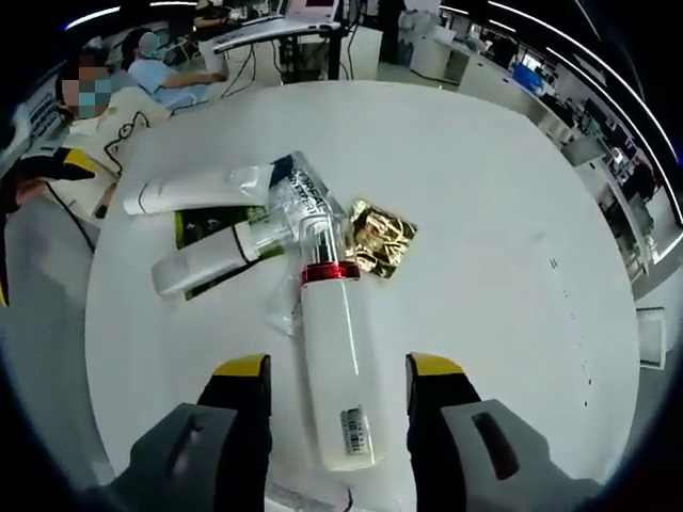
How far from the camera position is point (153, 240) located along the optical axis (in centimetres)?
18.3

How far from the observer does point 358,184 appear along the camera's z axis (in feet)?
0.746

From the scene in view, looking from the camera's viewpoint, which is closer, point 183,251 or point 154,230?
point 183,251

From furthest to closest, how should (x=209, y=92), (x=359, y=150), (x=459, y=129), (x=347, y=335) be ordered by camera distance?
(x=209, y=92)
(x=459, y=129)
(x=359, y=150)
(x=347, y=335)

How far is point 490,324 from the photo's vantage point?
164 millimetres

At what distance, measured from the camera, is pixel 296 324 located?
15.9cm

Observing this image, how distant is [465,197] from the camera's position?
0.764 ft

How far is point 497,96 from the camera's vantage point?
55.62 inches

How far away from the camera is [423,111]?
0.333m

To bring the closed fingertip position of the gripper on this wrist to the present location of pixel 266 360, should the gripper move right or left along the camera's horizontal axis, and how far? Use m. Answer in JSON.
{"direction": "left", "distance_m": 0.046}

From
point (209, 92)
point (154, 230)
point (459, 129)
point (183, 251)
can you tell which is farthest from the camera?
point (209, 92)

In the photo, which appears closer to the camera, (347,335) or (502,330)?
(347,335)

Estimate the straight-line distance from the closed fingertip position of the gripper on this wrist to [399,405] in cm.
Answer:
6.4

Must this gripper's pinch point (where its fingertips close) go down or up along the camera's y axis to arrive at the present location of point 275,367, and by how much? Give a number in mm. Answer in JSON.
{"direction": "down", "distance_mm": 24}

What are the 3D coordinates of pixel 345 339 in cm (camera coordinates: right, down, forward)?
(0.4, 4.7, 12.2)

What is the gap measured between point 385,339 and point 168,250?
21.7cm

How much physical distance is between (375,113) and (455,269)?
0.275 m

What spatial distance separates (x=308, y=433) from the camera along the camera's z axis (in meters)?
0.122

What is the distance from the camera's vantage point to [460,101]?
1.314 ft

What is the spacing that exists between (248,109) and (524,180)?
49.3 cm

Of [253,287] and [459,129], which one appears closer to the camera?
[253,287]

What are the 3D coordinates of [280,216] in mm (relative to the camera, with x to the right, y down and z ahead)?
(-48, -34, 180)

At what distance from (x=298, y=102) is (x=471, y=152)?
29.6cm

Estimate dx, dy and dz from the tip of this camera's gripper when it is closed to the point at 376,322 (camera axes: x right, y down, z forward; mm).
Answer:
(17, -6, 36)

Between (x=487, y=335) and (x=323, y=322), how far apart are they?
5.84 inches

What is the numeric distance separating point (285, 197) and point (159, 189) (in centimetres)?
14.5

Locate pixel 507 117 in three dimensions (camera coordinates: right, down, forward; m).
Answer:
(0.494, -0.406, 0.423)
